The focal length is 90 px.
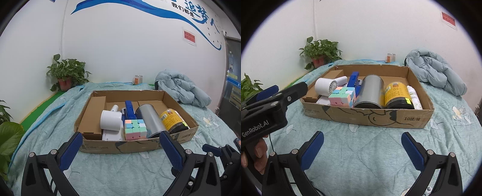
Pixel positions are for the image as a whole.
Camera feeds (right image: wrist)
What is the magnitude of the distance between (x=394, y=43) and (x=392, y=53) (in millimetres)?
125

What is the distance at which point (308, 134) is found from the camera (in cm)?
22.0

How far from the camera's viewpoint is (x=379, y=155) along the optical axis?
0.173m

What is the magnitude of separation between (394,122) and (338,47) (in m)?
0.962

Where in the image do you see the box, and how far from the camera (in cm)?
(376, 117), 21.3 cm

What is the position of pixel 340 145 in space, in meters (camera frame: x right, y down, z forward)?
(-0.050, 0.097, 0.198)

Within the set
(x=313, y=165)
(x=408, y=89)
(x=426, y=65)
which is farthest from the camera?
(x=426, y=65)

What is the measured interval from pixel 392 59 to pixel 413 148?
33.68 inches

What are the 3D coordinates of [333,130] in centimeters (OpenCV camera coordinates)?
(-7.7, 7.0, 23.5)

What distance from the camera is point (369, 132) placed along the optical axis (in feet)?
0.736

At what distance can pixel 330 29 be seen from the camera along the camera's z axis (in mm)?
699

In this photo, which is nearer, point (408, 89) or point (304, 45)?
point (408, 89)

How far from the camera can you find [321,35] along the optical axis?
0.748 metres

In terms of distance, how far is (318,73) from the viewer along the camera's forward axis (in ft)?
1.981

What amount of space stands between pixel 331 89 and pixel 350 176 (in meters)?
0.245

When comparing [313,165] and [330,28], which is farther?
[330,28]

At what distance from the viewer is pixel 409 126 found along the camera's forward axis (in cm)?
21.2

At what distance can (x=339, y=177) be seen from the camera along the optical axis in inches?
5.33
